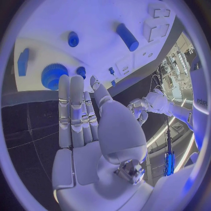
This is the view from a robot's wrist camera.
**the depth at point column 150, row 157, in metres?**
About 1.90 m.

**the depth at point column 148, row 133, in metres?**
About 1.02 m.

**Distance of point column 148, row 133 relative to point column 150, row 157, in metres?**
About 2.15 m.

